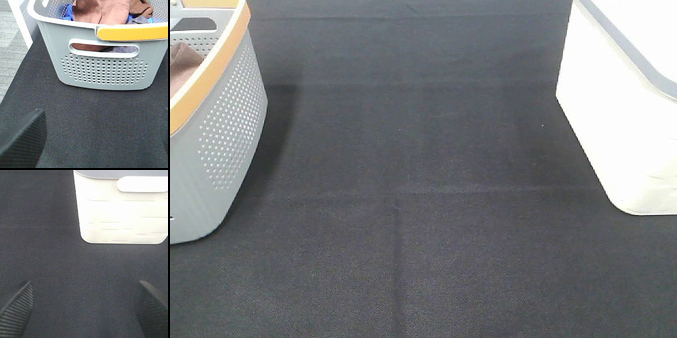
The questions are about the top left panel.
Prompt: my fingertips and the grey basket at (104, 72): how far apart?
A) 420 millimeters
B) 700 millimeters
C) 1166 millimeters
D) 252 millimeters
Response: D

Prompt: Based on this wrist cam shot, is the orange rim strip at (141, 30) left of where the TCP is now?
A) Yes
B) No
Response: B

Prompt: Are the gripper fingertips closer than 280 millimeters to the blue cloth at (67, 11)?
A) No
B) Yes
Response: A

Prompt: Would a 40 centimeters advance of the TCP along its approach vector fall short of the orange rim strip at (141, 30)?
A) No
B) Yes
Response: A

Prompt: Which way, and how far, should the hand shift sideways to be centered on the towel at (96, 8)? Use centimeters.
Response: left 1.2 centimeters

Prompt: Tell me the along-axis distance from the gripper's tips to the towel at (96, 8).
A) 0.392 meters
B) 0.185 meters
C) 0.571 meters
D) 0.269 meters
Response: A

